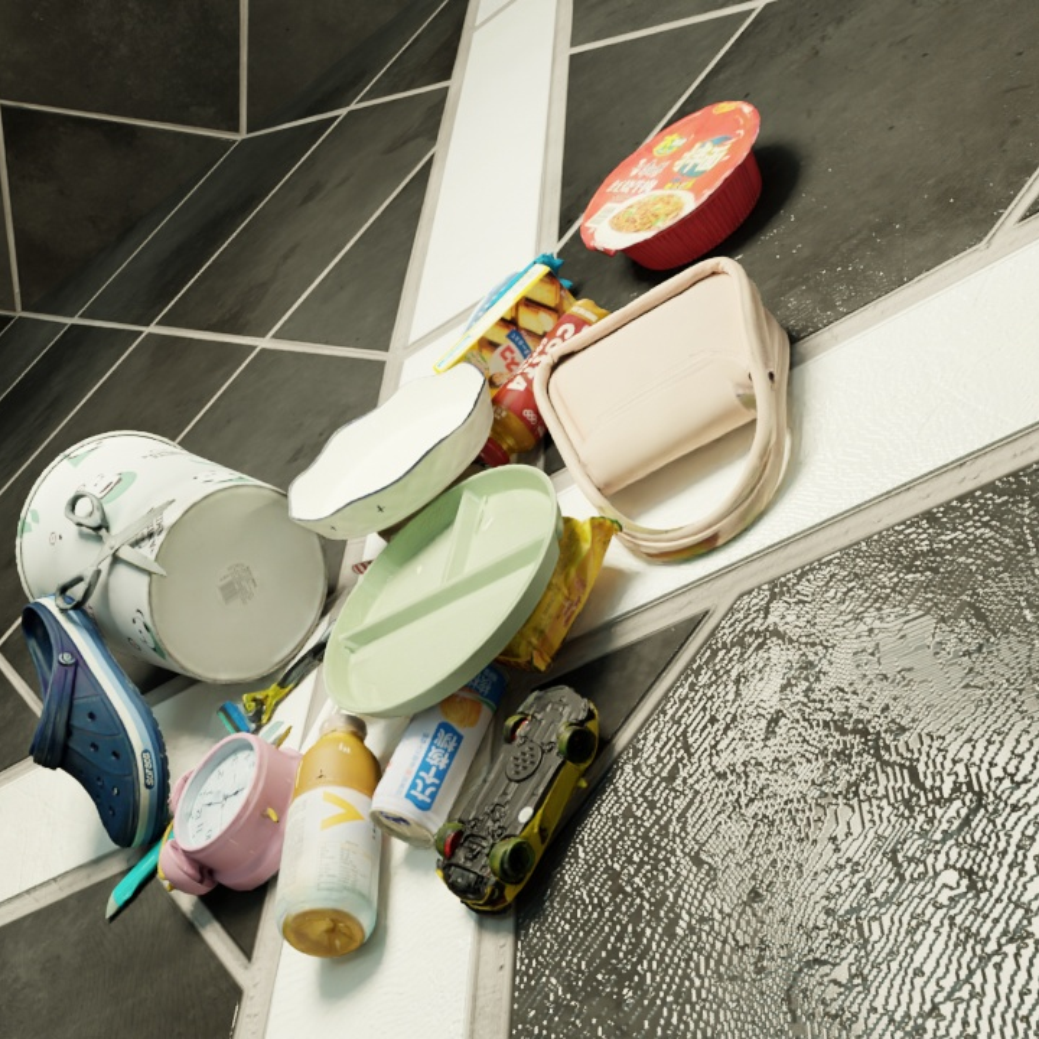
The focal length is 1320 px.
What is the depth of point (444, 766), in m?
0.905
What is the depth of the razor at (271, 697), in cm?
117.5
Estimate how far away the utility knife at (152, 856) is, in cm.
112.9
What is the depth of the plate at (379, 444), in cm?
113.9
